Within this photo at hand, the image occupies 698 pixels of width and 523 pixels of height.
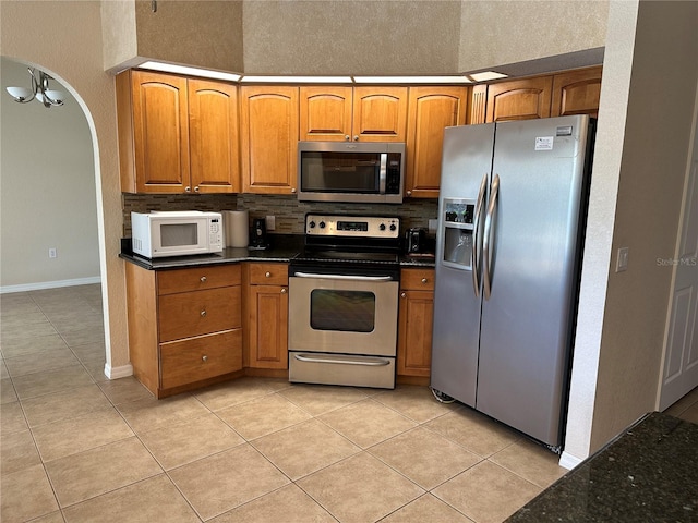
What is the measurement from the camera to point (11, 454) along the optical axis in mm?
2689

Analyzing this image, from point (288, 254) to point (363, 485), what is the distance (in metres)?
1.78

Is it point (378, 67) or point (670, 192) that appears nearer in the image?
point (670, 192)

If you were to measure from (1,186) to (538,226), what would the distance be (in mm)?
6057

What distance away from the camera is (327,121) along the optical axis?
146 inches

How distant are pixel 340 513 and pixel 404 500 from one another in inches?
12.2

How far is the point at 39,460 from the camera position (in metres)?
2.65

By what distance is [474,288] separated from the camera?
300cm

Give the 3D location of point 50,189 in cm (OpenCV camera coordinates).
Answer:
(-368, -89, 625)

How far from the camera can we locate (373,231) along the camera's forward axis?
3943 millimetres

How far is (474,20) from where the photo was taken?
3.16 m

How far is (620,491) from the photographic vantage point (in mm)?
974

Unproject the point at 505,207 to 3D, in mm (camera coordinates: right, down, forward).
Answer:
(868, -300, 2811)

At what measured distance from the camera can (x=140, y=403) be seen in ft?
10.9

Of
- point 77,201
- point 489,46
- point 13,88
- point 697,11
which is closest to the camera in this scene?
point 697,11

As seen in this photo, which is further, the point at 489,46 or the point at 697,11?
the point at 489,46

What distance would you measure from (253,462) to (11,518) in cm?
107

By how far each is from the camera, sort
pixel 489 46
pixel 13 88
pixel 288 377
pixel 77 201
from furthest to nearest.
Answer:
pixel 77 201, pixel 13 88, pixel 288 377, pixel 489 46

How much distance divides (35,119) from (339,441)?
555cm

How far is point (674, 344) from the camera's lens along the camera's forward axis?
3.20 metres

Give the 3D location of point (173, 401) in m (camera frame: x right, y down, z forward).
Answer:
(-1.16, 0.93, 3.35)

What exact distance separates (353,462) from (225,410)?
1011 millimetres
